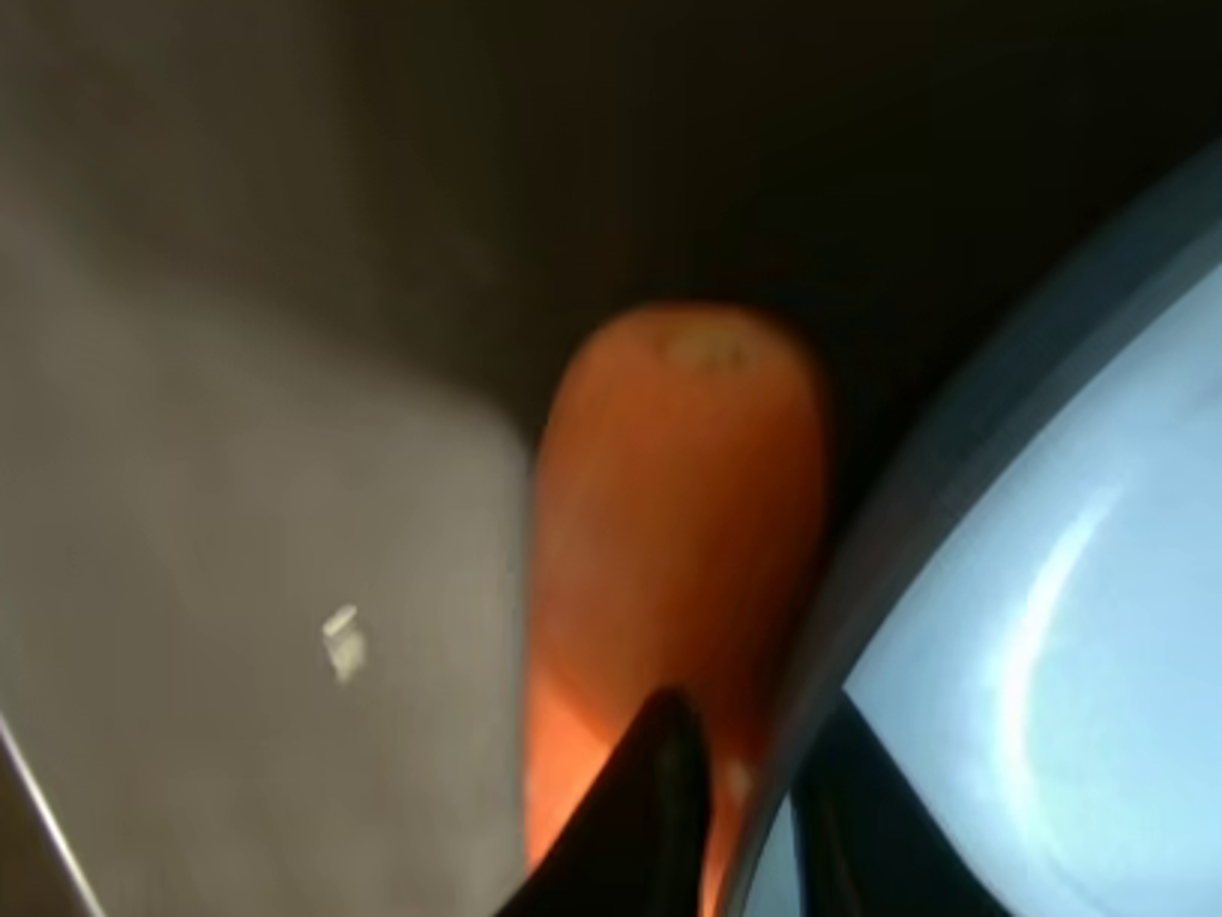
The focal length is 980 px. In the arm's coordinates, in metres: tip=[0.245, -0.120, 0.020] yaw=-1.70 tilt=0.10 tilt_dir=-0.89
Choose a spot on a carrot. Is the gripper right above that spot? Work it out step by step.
Carrot: pixel (684, 445)
Where the gripper would land: (737, 733)
Gap right in the picture ≈ -0.004 m
Gap up in the picture ≈ 0.027 m
Picture right, in the arm's axes = (cos(yaw), sin(yaw)) = (cos(-1.70), sin(-1.70)) = (-0.129, -0.992)
Picture up, in the arm's axes = (-sin(yaw), cos(yaw)) = (0.992, -0.129)
Move = gap right × picture right + gap up × picture up = -0.004 × (-0.129, -0.992) + 0.027 × (0.992, -0.129) = (0.027, 0.000) m
Target = tip + move = (0.245, -0.120) + (0.027, 0.000) = (0.272, -0.120) m
Distance to move = √(0.027² + 0.000²) = 0.027 m
Lined up (within 0.02 m)? 0.027 ≥ 0.02, so no
